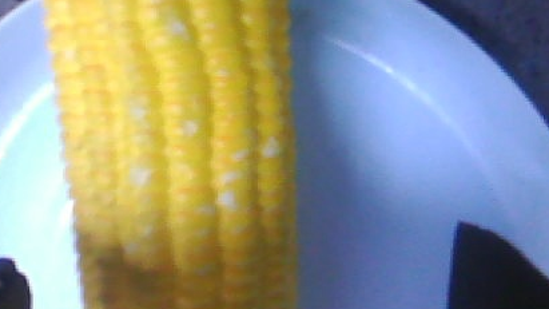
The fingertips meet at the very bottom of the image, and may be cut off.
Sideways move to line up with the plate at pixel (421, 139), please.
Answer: 4.3 cm to the right
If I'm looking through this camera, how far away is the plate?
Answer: about 16.3 cm
